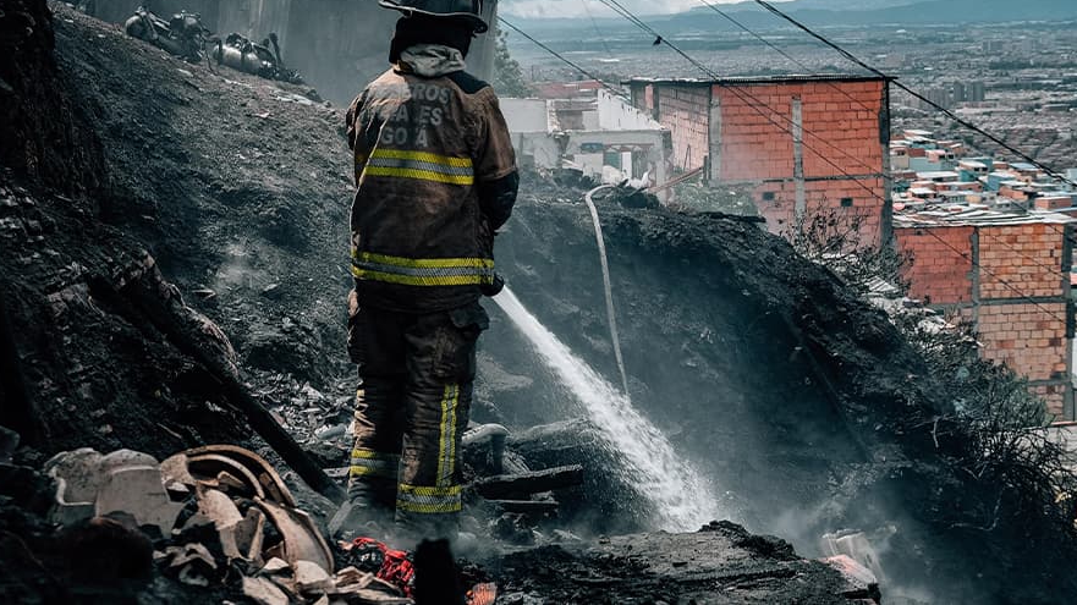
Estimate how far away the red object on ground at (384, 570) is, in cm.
394.3
